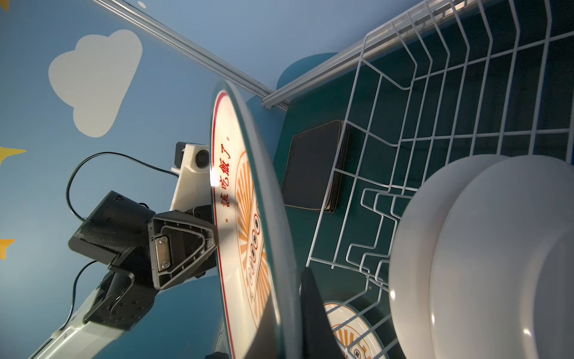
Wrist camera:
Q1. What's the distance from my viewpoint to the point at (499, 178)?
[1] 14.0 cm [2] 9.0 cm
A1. [1] 14.0 cm

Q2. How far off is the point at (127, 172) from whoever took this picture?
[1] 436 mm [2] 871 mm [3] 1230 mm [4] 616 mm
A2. [4] 616 mm

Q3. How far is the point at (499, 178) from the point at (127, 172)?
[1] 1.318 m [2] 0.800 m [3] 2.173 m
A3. [2] 0.800 m

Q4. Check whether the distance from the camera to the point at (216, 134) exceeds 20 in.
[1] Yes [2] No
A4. [2] No

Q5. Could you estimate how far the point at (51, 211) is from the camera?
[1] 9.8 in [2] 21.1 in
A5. [2] 21.1 in

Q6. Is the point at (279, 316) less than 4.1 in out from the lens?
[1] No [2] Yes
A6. [2] Yes

